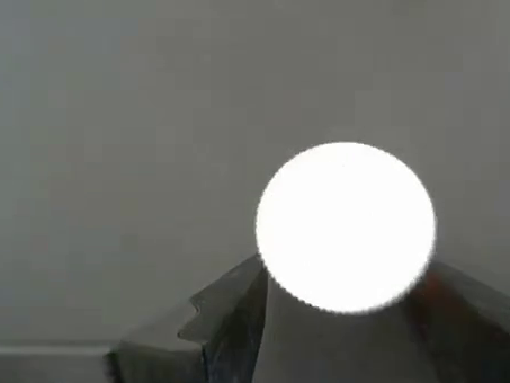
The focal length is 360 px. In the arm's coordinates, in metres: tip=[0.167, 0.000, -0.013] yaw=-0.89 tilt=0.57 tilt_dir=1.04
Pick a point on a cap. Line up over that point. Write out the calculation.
Cap: at (347, 225)
Spot straight below the gripper: (337, 265)
Gap right in the picture ≈ 0.008 m
Gap up in the picture ≈ 0.008 m
Picture right, in the arm's axes = (cos(yaw), sin(yaw)) = (cos(-0.89), sin(-0.89)) = (0.629, -0.777)
Picture up, in the arm's axes = (-sin(yaw), cos(yaw)) = (0.777, 0.629)
Move = gap right × picture right + gap up × picture up = 0.008 × (0.629, -0.777) + 0.008 × (0.777, 0.629) = (0.011, -0.001) m
New position = tip + move = (0.167, 0.000) + (0.011, -0.001) = (0.178, -0.001) m
Distance to move = √(0.011² + (-0.001)²) = 0.011 m
Lined up before moving (within 0.02 m)? 0.011 < 0.02, so yes
